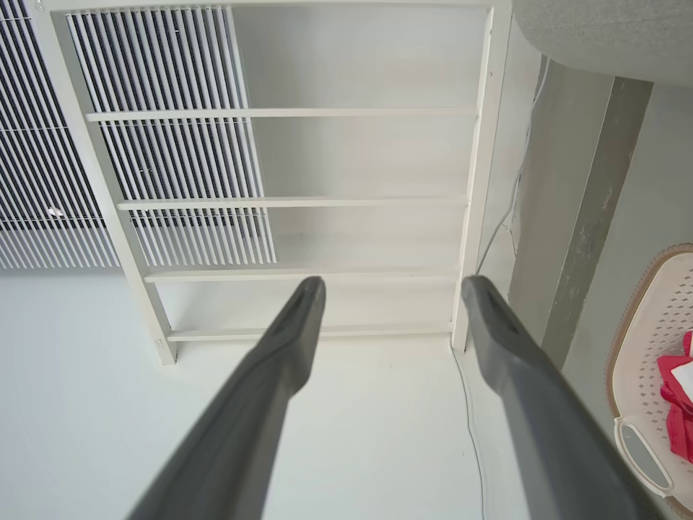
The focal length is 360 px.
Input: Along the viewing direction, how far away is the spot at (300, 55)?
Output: 809 millimetres
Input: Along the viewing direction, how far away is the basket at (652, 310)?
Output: 412 millimetres
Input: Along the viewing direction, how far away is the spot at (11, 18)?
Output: 778 millimetres
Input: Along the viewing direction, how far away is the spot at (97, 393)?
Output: 1069 millimetres
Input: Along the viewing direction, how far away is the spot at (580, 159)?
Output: 634 millimetres
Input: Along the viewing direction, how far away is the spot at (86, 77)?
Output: 760 millimetres
